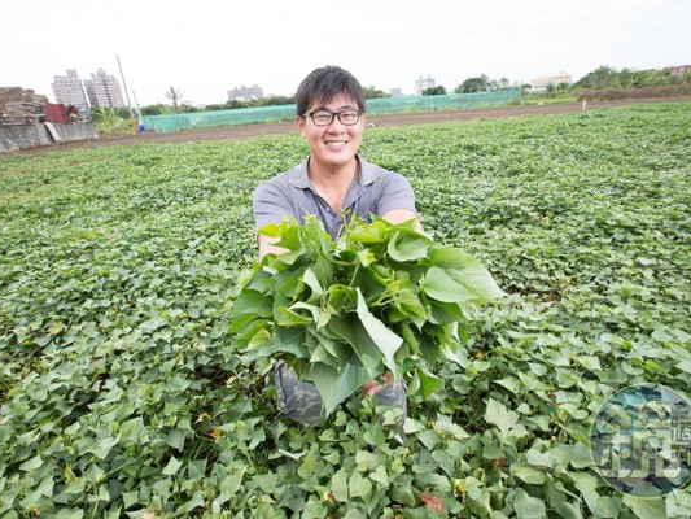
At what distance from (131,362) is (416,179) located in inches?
198

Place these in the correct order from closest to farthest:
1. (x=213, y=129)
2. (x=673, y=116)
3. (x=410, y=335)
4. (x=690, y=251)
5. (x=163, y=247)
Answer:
(x=410, y=335) < (x=690, y=251) < (x=163, y=247) < (x=673, y=116) < (x=213, y=129)

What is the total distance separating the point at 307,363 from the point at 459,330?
554mm

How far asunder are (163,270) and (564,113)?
24.5m

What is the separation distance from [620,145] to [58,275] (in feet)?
35.3

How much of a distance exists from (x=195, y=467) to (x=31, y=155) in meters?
21.8

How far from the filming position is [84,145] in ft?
69.3

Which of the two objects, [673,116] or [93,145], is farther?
[93,145]

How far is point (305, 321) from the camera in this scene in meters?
1.03

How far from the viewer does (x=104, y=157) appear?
44.9 feet

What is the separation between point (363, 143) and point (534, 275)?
10515 mm

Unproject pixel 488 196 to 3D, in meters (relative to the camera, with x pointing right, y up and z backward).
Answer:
(2.00, 0.89, -5.20)

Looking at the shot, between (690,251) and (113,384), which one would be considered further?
(690,251)

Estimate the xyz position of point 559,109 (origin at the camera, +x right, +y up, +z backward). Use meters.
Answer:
(14.57, 10.22, -25.34)

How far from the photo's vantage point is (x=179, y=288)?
3.05 m

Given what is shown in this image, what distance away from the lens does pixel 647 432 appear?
4.13 ft

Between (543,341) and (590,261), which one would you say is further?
(590,261)

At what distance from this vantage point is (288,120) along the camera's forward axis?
33.3 metres

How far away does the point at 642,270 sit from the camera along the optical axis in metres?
2.90

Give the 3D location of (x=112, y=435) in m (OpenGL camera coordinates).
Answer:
(-0.98, -0.74, -1.51)

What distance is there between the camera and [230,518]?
1248mm

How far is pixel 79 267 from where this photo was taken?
3.49 m

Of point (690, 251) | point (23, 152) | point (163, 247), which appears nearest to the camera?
point (690, 251)
